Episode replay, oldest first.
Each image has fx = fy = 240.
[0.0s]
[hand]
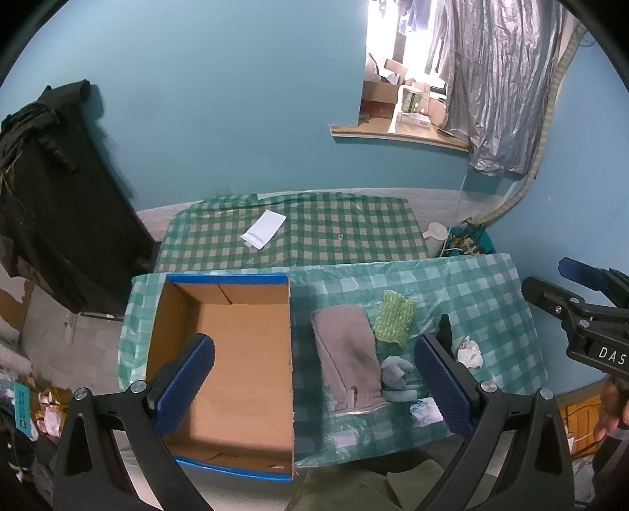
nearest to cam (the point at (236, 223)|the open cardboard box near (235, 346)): the open cardboard box near (235, 346)
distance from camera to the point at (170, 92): 0.555 m
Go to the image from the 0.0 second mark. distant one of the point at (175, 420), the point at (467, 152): the point at (467, 152)
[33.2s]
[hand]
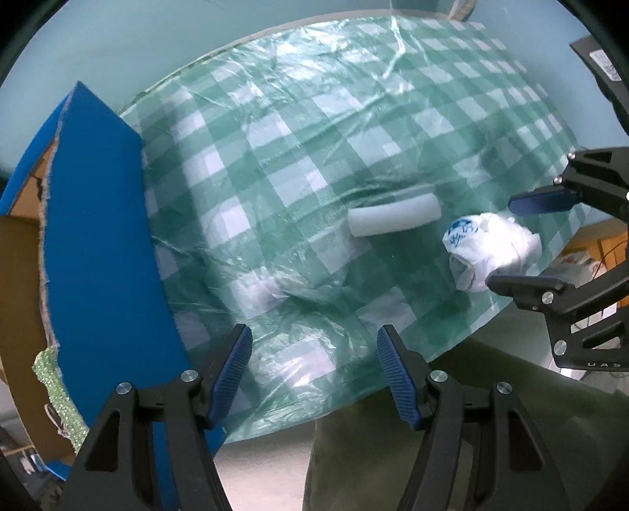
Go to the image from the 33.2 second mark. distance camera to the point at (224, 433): 0.144 m
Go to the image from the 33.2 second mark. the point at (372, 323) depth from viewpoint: 0.155 m
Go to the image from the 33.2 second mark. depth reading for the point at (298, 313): 0.158 m
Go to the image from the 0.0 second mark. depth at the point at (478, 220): 1.211 m
